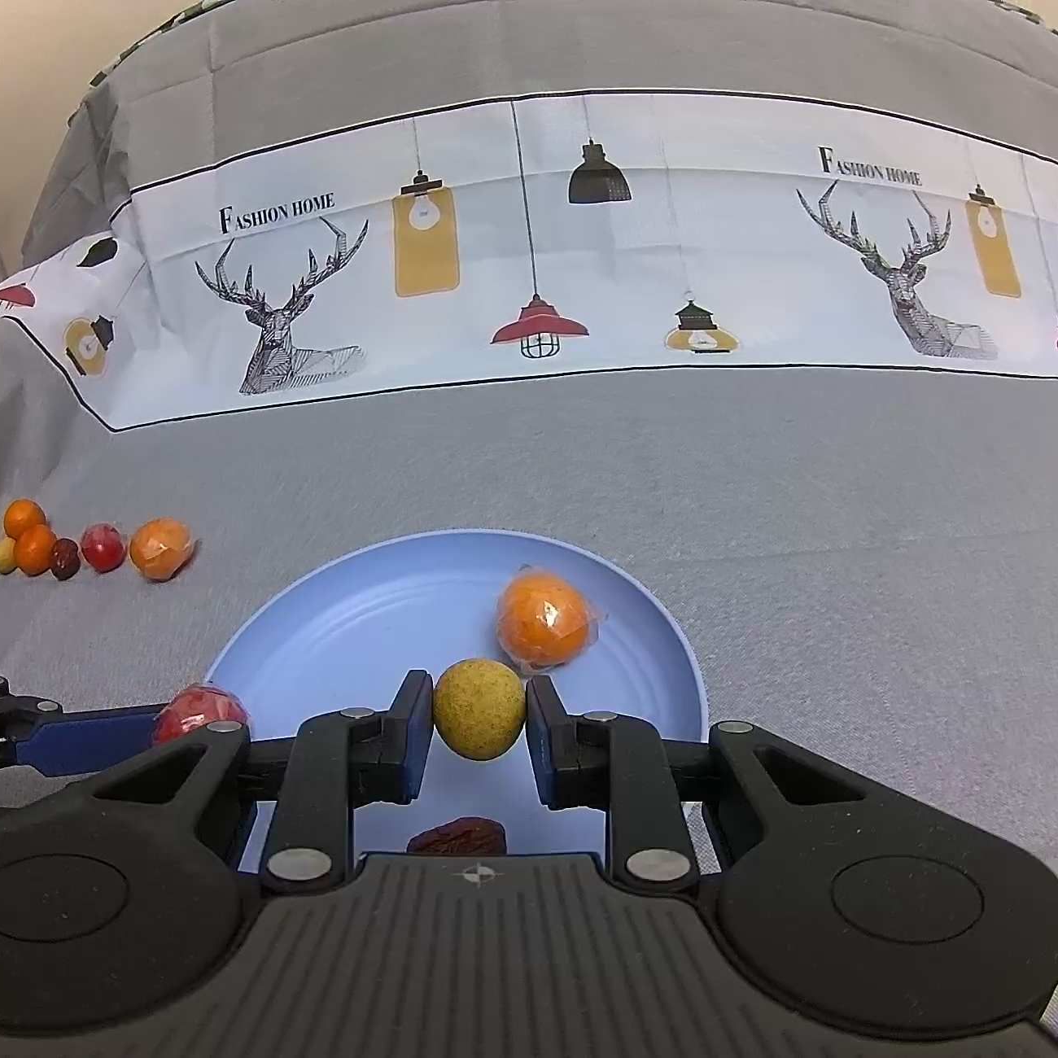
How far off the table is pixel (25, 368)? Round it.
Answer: 11 centimetres
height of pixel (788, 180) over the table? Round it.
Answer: 13 centimetres
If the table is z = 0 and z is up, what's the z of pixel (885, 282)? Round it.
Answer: 5 centimetres
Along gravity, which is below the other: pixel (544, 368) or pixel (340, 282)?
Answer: Pixel (544, 368)
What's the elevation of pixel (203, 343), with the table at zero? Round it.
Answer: 4 centimetres
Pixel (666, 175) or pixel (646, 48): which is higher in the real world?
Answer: Pixel (646, 48)
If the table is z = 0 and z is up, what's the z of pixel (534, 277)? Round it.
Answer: 5 centimetres
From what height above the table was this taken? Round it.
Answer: 21 centimetres
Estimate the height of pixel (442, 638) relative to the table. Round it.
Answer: 0 centimetres
